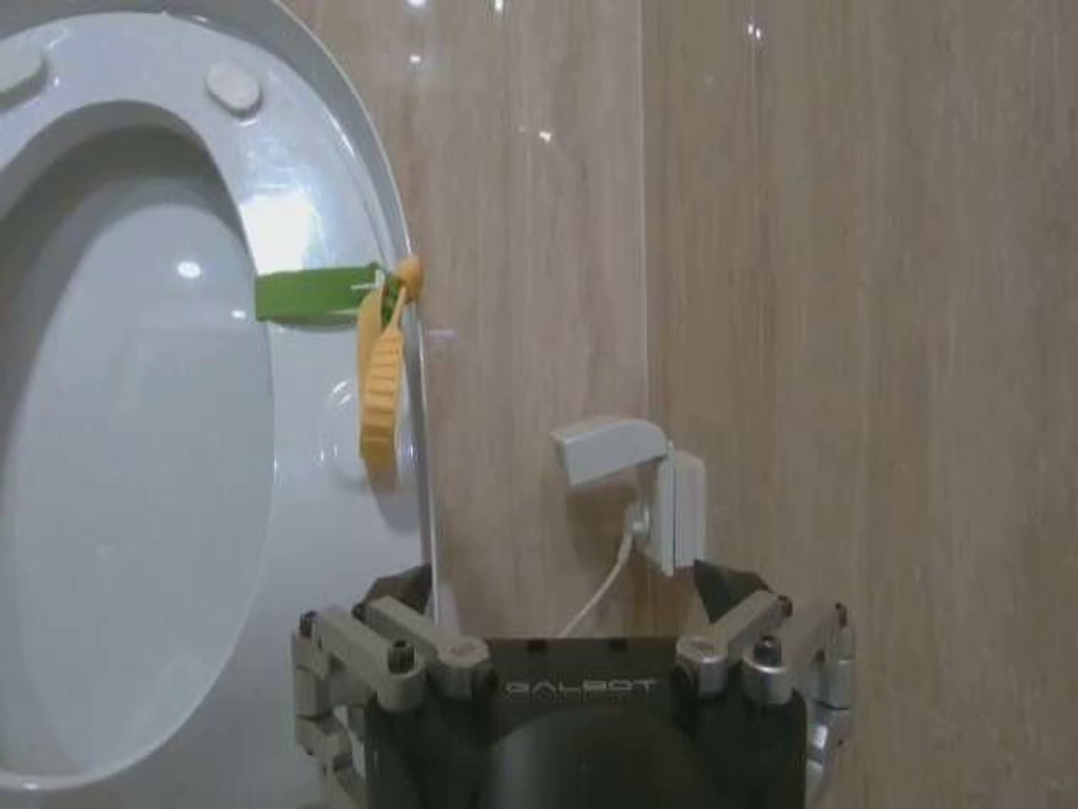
The depth of the green strip is 31.6 cm.
The physical length of the green strip comes to roughly 6.6 cm.
